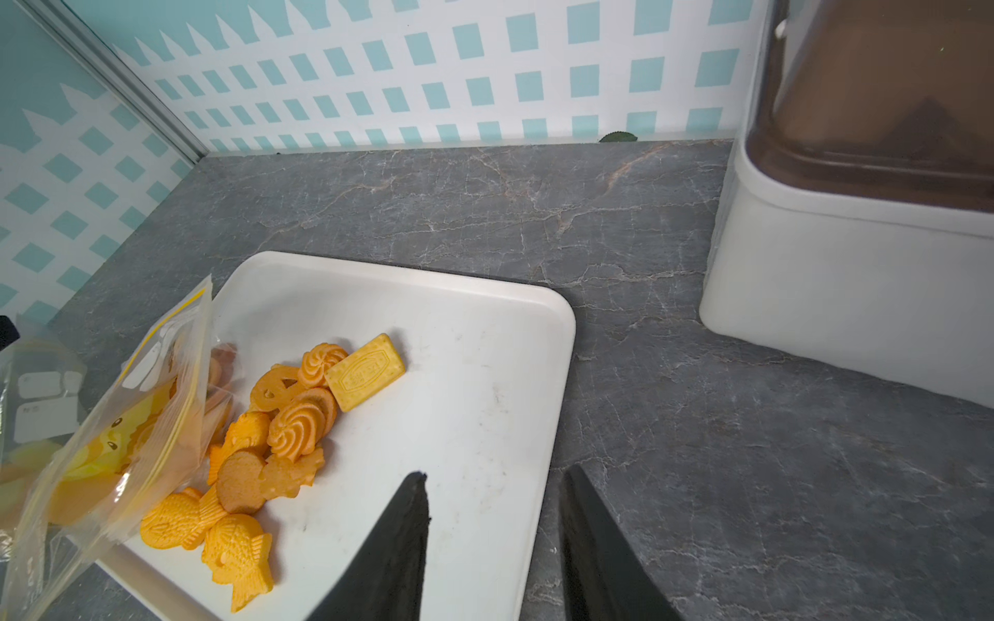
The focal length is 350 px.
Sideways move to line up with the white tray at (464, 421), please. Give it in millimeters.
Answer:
Left: 20 millimeters.
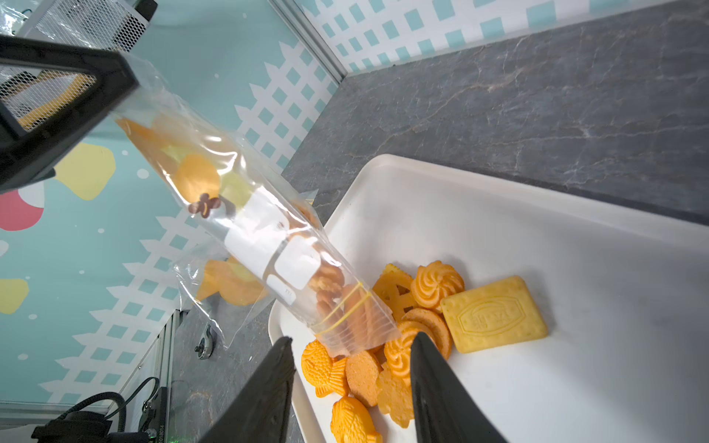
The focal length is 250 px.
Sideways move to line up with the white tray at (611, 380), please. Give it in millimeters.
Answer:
Right: 139 millimeters.
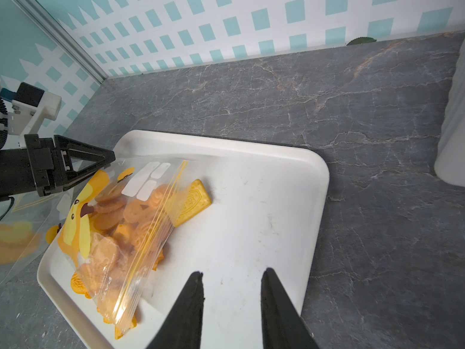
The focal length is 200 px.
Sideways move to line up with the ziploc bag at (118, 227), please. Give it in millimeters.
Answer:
Left: 134 millimeters.
